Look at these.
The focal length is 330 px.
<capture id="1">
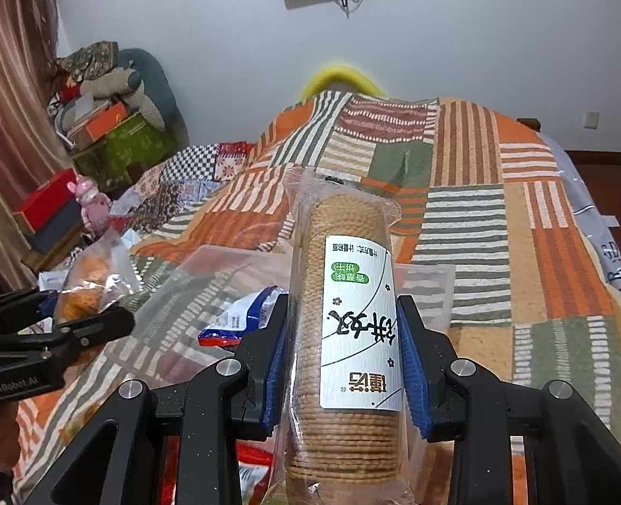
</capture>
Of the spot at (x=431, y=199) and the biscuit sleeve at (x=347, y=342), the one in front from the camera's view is the biscuit sleeve at (x=347, y=342).
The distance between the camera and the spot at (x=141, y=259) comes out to 436 millimetres.
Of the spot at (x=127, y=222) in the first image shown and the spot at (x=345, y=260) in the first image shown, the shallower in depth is the spot at (x=345, y=260) in the first image shown.
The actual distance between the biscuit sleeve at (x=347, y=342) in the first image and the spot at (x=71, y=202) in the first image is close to 1233 millimetres.
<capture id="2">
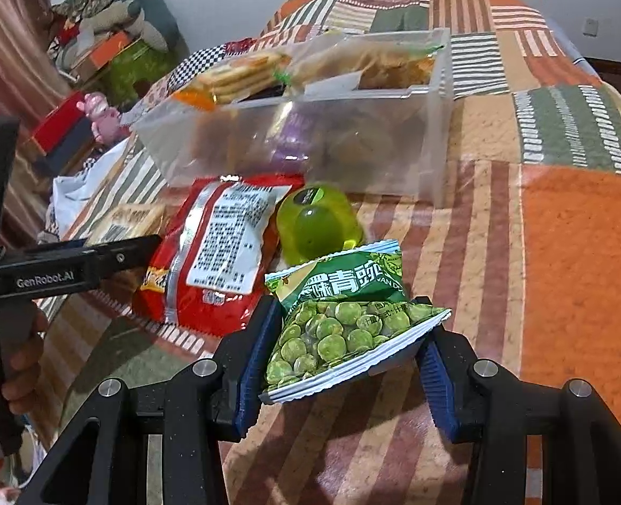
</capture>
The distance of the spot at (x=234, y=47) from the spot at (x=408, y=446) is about 1122 millimetres.
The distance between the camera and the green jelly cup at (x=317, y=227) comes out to 167 millimetres.
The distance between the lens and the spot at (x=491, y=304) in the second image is 135 millimetres.
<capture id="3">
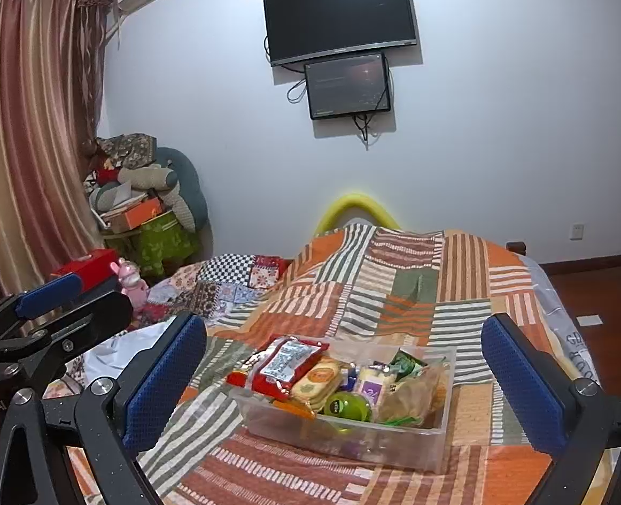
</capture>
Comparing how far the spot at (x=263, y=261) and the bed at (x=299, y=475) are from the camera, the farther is the spot at (x=263, y=261).
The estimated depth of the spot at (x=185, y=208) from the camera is 1752 millimetres.
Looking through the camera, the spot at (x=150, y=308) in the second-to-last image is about 182 millimetres away.
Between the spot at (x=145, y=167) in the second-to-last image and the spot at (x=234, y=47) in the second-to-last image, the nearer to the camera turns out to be the spot at (x=145, y=167) in the second-to-last image.
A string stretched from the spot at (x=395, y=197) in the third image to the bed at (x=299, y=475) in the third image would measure 1472 millimetres.
